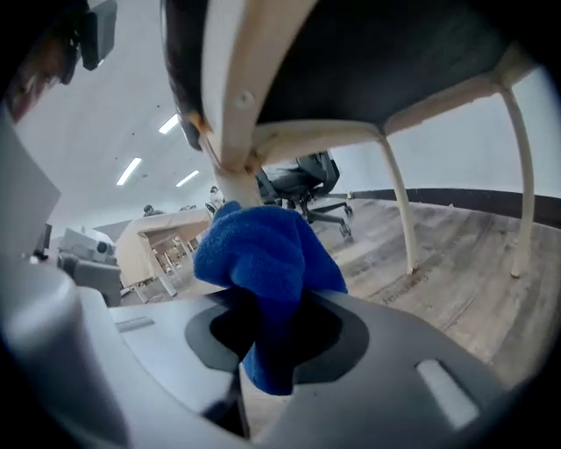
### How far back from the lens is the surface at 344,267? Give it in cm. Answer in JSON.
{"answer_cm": 47}

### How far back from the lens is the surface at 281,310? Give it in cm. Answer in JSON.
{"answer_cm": 8}

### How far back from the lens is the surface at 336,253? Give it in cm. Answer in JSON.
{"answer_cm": 60}

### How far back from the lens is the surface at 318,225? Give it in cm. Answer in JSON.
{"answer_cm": 110}

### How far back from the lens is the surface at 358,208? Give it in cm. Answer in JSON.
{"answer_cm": 100}

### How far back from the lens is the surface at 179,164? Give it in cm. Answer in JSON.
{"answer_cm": 392}

